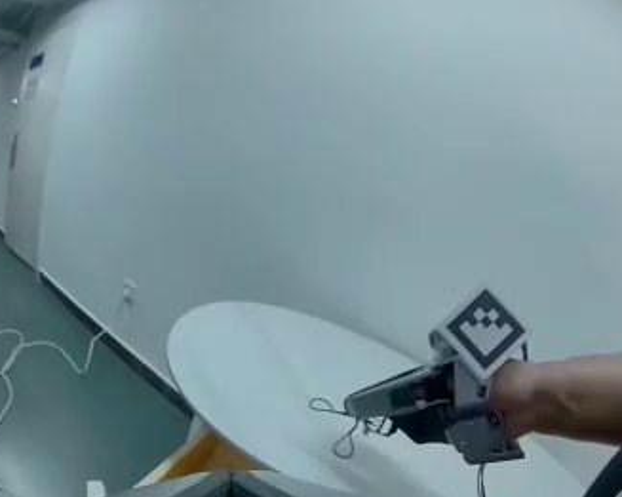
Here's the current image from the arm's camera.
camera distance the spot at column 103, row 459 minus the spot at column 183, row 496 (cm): 59.5
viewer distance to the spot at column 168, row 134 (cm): 113.8
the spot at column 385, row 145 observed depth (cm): 86.5
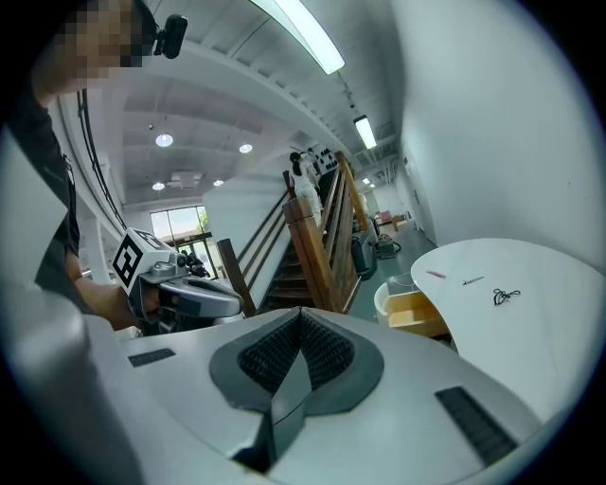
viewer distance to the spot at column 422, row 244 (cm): 252.3
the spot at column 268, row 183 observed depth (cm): 292.6
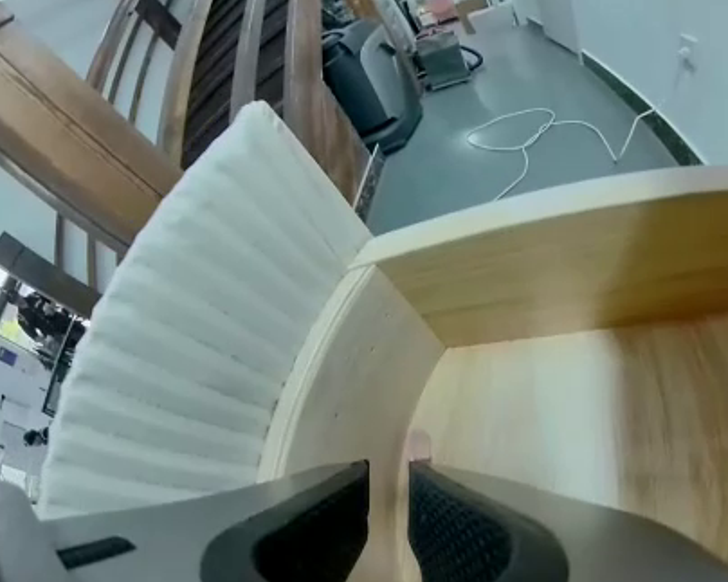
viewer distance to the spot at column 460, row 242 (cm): 10.4
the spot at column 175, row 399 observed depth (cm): 7.3
